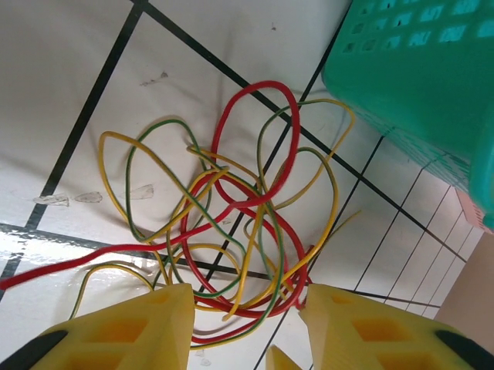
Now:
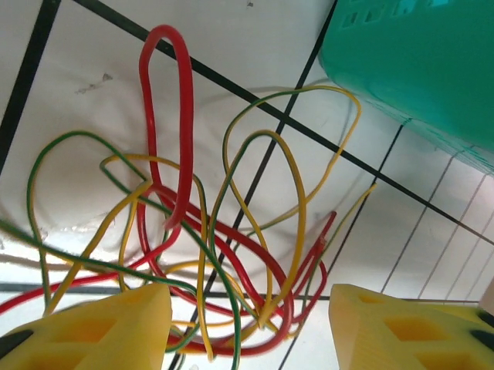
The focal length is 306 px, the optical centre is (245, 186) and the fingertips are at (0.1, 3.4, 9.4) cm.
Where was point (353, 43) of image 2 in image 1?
[351, 65]
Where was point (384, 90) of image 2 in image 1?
[373, 103]
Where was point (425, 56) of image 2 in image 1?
[405, 81]
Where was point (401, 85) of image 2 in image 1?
[387, 102]
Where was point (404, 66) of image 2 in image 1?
[389, 87]
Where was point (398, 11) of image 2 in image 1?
[387, 45]
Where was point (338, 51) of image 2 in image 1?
[338, 70]
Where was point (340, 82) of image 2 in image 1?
[337, 96]
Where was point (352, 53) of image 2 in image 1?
[350, 73]
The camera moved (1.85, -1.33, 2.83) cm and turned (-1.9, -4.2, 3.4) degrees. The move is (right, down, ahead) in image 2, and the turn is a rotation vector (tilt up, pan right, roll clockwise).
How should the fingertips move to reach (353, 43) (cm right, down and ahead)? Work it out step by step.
Same point in image 1: (351, 65)
Lens distortion: small
Without the rotation = (351, 65) rotated by (1.9, 4.2, -3.4) degrees = (370, 42)
Disparity in x = 370 − 353 = 17 px
Pixels from centre = 370 − 245 = 125 px
Depth = (focal length × move right − pixels from centre × move ahead) / disparity = (306 × 1.85 − 125 × 2.83) / 17 = (566.1 − 353.75) / 17 = 212.35 / 17 = 12.5 cm
Right of the camera = (x − centre x) × depth / focal length = (353 − 245) × 12.5 / 306 = 4.4 cm
Down from the camera = (y − centre y) × depth / focal length = (43 − 186) × 12.5 / 306 = -5.8 cm
Offset = (right, down, depth) − fingertips = (4.4, -5.8, 12.5) − (0.1, 3.4, 9.4) = (4.3, -9.2, 3.1) cm
Between the fingers? no
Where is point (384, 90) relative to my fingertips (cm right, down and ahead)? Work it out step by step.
Same point in image 1: (373, 103)
Lens distortion: small
Without the rotation = (373, 103) rotated by (1.9, 4.2, -3.4) degrees = (396, 80)
Disparity in x = 396 − 384 = 12 px
Pixels from centre = 396 − 245 = 151 px
Depth = (focal length × move right − pixels from centre × move ahead) / disparity = (306 × 1.85 − 151 × 2.83) / 12 = (566.1 − 427.33) / 12 = 138.77 / 12 = 11.6 cm
Right of the camera = (x − centre x) × depth / focal length = (384 − 245) × 11.6 / 306 = 5.3 cm
Down from the camera = (y − centre y) × depth / focal length = (90 − 186) × 11.6 / 306 = -3.6 cm
Offset = (right, down, depth) − fingertips = (5.3, -3.6, 11.6) − (0.1, 3.4, 9.4) = (5.2, -7.0, 2.2) cm
Between the fingers? no
